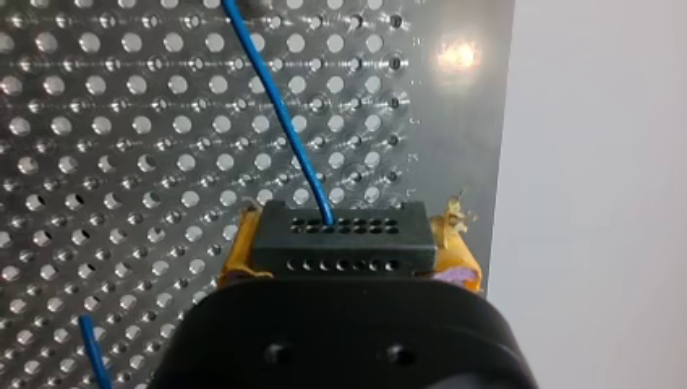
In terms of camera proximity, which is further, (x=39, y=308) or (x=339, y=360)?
(x=39, y=308)

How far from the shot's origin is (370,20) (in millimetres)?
274

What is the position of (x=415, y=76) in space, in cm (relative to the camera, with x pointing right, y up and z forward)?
(4.1, 7.6, 28.5)

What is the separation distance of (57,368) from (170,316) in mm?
69

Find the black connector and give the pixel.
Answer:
[339, 243]

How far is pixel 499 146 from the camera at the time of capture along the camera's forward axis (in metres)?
0.30

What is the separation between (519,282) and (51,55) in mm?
329

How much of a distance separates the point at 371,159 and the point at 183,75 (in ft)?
0.39

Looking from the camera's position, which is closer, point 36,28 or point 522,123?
point 36,28

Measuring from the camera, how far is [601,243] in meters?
0.36

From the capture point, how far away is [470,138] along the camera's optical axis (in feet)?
0.98

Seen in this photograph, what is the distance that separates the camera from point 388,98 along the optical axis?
28.7 cm

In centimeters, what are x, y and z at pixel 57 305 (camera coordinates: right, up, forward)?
(-16.7, -5.6, 28.4)

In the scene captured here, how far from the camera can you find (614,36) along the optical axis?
31.3cm

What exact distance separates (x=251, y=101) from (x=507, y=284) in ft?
0.74

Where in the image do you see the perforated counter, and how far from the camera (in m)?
[122, 122], 0.265 m

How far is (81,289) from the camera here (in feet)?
0.93

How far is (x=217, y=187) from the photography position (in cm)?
29.5

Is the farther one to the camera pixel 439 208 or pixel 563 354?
pixel 563 354
